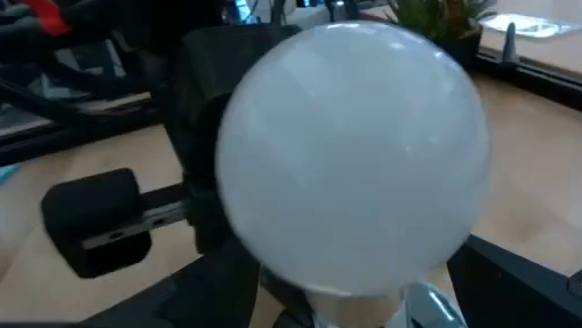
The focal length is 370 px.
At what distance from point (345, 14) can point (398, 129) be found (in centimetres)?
221.3

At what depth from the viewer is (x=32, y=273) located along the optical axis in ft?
0.970

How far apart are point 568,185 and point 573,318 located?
0.248 metres

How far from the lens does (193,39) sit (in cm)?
17.8

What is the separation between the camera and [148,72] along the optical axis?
229 millimetres

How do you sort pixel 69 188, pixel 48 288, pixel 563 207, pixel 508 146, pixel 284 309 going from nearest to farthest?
1. pixel 69 188
2. pixel 284 309
3. pixel 563 207
4. pixel 48 288
5. pixel 508 146

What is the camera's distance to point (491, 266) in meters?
0.078

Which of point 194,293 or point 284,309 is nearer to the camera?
point 194,293

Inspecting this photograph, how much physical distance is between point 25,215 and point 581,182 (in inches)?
19.28

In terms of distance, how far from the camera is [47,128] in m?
0.537

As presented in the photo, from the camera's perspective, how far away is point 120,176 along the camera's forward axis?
19.2 cm

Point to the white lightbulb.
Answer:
(348,152)

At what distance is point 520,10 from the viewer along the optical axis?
2.176 ft

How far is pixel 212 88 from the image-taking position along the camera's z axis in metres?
0.170

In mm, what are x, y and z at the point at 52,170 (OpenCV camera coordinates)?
(-287, 9, 465)

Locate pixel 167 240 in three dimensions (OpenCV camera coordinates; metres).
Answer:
(-0.096, 0.060, 0.295)

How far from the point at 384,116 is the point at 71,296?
0.278 metres

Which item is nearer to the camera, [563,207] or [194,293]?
[194,293]
